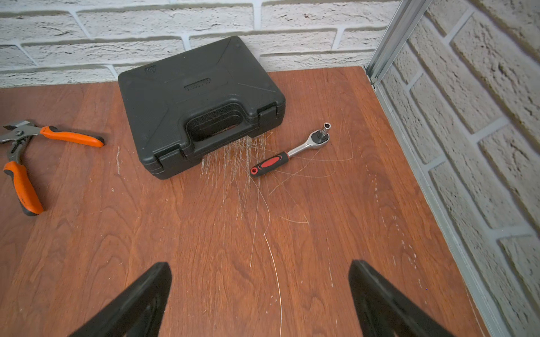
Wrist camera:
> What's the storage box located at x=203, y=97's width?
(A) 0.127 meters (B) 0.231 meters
B
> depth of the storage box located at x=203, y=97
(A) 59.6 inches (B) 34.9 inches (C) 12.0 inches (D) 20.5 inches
C
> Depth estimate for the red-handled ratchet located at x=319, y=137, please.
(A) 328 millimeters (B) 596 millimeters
A
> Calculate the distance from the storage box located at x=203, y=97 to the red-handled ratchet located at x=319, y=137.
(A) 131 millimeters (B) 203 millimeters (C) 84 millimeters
B
